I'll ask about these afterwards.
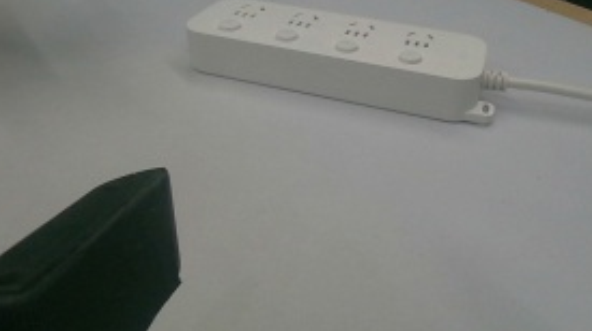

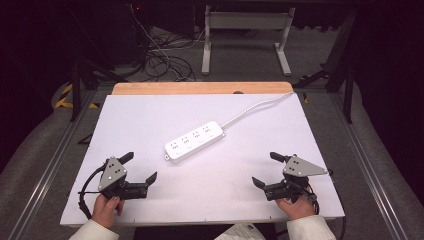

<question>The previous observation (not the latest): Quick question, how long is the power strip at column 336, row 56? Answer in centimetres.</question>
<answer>19.2 centimeters</answer>
